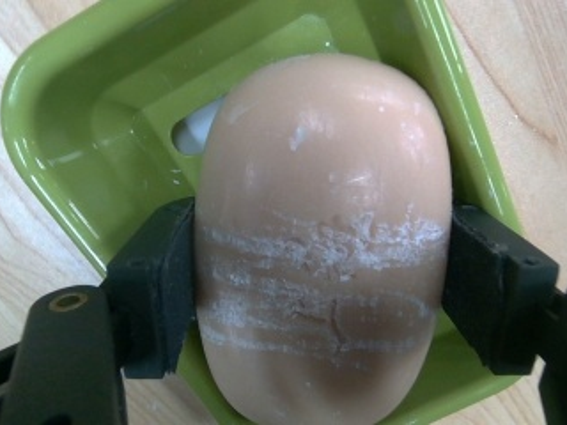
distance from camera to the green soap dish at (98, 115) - 0.10 meters
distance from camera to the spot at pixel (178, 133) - 0.11 meters
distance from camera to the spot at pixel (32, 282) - 0.13 meters
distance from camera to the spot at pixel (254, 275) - 0.08 meters
